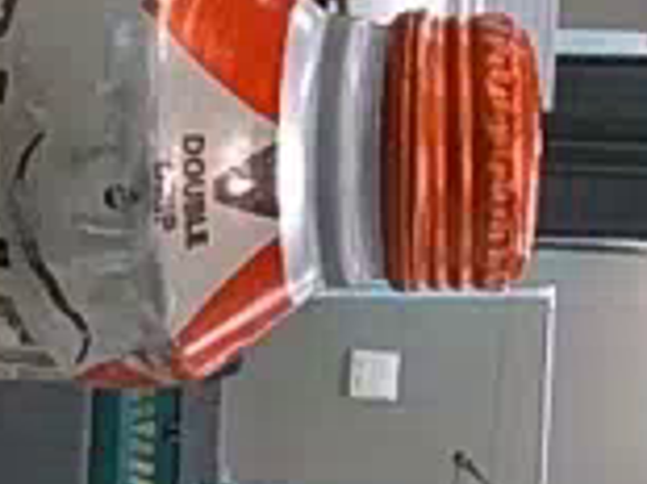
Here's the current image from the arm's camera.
Is the spot at 619,164 nearer the camera than the spot at 377,302 is? Write 1 for yes and 0 for no.

1

Checking: how far is the spot at 636,227 from my camera right now? No need to be exact. Tell me briefly.

Looks like 1.7 meters.

i need the depth for the spot at 356,398
No need to be exact. Tell me briefly.

Approximately 2.4 meters.

